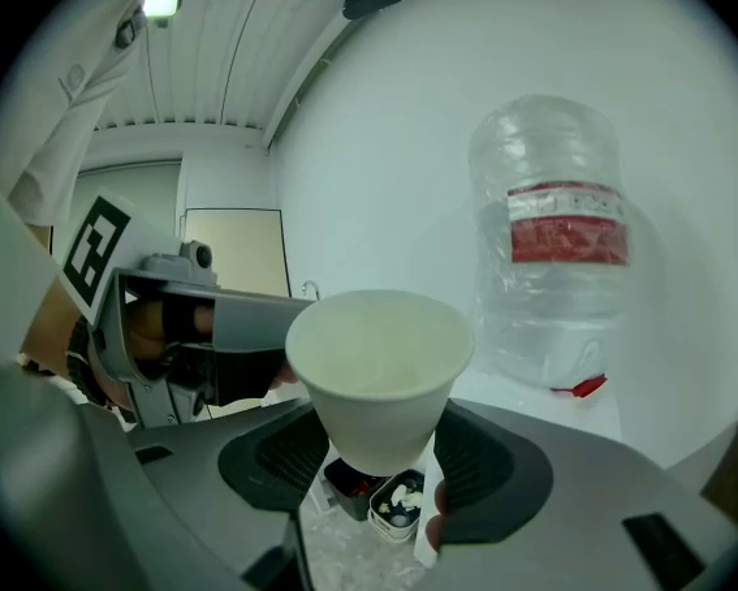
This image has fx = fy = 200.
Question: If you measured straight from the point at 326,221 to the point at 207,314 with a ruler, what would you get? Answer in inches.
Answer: 45.8

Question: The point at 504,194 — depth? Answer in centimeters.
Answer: 21.2

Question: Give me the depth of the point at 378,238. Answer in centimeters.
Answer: 79.7

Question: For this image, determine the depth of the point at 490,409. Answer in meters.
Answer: 0.065

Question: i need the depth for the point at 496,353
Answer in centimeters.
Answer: 26.4

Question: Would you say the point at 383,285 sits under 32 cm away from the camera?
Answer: no

